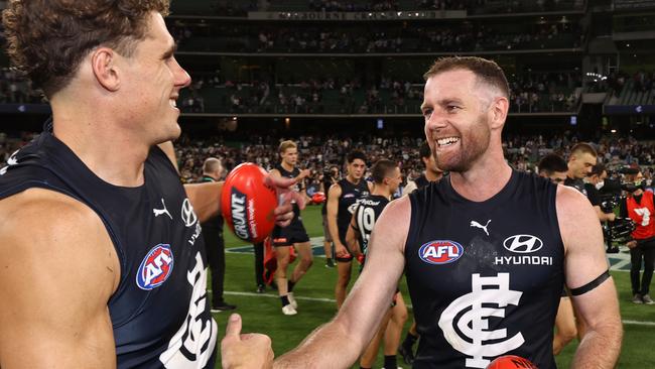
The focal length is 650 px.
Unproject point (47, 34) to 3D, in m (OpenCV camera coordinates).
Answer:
(-0.84, -0.45, 1.95)

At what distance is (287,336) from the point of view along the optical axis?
7719mm

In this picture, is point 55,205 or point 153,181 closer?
point 55,205

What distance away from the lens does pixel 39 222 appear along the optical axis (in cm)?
168

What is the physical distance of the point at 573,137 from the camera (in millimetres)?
40375

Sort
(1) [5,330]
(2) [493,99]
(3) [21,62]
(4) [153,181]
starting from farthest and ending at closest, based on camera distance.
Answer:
1. (2) [493,99]
2. (4) [153,181]
3. (3) [21,62]
4. (1) [5,330]

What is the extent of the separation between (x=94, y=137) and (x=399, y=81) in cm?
4570

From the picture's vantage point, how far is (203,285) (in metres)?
2.46

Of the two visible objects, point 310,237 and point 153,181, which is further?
point 310,237

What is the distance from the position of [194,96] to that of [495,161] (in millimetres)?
41182

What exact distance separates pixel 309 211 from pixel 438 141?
72.7ft

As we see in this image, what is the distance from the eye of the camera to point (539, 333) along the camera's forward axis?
2877 millimetres

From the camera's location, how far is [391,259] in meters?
3.07

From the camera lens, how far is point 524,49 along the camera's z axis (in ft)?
140

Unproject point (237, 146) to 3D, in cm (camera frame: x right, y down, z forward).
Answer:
(-583, -244, 4184)

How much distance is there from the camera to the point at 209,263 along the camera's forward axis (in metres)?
9.30

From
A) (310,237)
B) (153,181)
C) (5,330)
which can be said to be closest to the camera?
(5,330)

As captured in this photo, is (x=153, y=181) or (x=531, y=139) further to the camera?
(x=531, y=139)

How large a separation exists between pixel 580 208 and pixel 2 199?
2339 millimetres

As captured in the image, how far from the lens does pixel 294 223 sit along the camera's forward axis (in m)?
9.19

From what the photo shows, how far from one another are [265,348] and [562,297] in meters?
4.62

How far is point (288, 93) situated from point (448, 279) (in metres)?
41.8

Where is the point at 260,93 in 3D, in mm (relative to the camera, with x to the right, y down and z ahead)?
(-4463, -6074, 43125)
